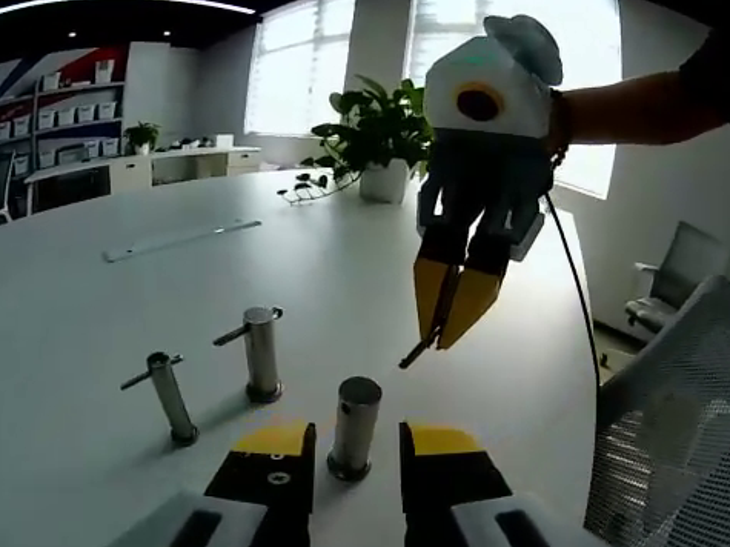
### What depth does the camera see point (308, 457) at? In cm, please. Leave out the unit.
8.6

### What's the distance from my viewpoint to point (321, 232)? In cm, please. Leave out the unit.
56.9

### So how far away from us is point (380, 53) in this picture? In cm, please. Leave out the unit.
253.0

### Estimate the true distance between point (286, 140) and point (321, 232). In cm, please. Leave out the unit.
349.2

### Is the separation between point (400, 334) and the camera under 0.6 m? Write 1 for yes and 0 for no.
1

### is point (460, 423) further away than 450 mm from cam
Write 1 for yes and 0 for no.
0

